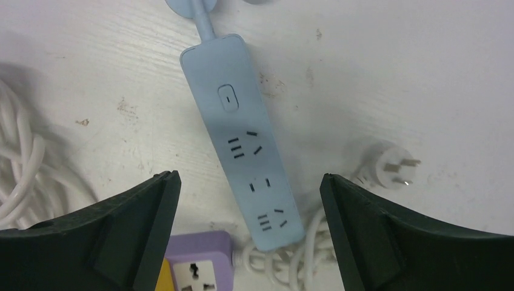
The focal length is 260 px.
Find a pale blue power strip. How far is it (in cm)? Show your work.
Pixel: (214, 62)
Opposite edges: (207, 128), (265, 110)
Apparent size = sqrt((265 - 207)**2 + (128 - 110)**2) = 61 px
Physical size ~ 4.2 cm
Depth = focal length * physical size / apparent size = 260 * 4.2 / 61 = 17.9 cm
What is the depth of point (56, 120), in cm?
21.7
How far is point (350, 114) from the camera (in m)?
0.226
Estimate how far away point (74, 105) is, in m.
0.215
